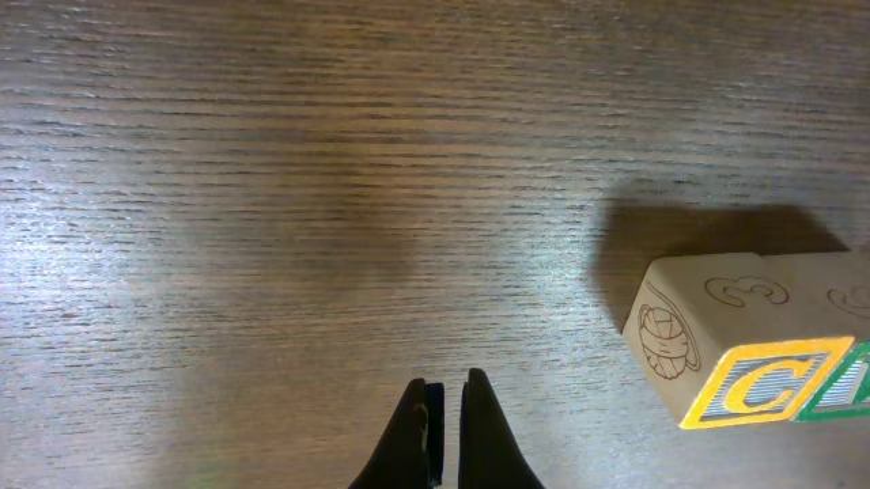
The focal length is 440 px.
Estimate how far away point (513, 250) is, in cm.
10.5
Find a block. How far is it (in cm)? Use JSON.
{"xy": [738, 351], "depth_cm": 8.8}
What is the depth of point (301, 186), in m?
0.089
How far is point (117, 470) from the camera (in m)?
0.135
